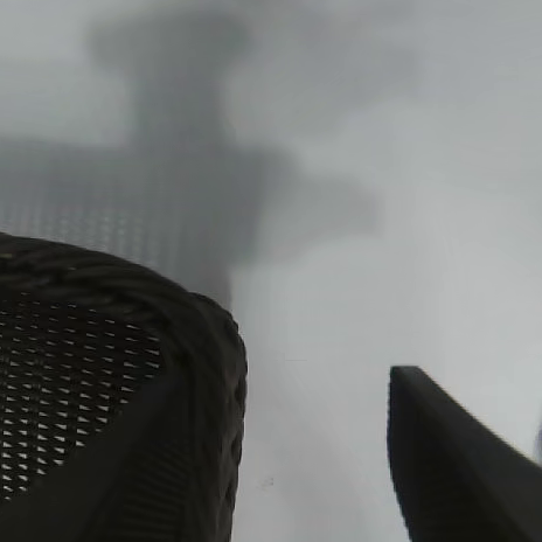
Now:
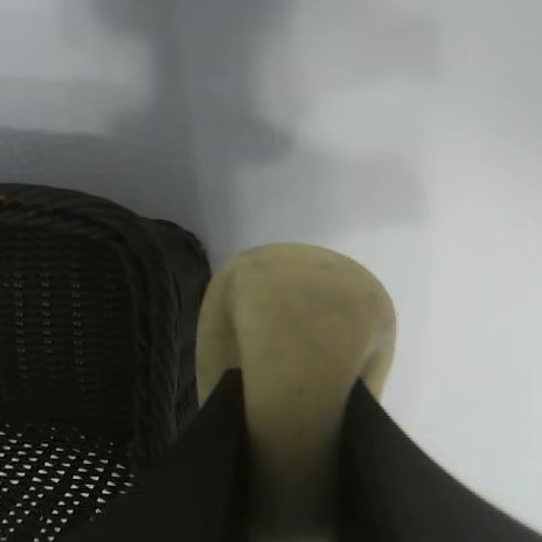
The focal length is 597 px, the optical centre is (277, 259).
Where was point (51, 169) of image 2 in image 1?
[194, 259]
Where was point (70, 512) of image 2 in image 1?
out of view
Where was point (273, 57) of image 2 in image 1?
[448, 201]
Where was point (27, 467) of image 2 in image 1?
out of view
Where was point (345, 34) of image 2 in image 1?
[524, 195]
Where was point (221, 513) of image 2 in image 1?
on the gripper
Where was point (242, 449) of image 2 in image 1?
on the gripper
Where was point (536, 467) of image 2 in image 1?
out of view
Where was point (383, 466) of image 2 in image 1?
on the gripper
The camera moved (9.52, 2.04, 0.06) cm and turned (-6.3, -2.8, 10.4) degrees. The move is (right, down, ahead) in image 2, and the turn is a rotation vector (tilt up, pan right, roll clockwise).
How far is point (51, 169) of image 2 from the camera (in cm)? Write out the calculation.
Same point in image 1: (194, 259)
Lens distortion: small
Corrected for the turn = (194, 259) rotated by (6.3, 2.8, -10.4) degrees = (219, 206)
Parallax in x = 219 - 51 = 168 px
Pixels from centre = 219 - 277 = -58 px
Depth = (focal length · move right - pixels from centre · move ahead) / parallax = (597 · 9.52 - (-58) · 0.06) / 168 = (5683.44 - (-3.48)) / 168 = 5686.92 / 168 = 33.9 cm
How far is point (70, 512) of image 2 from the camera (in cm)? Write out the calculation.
Same point in image 1: out of view, so can't triangulate
Depth ≈ 31.0 cm
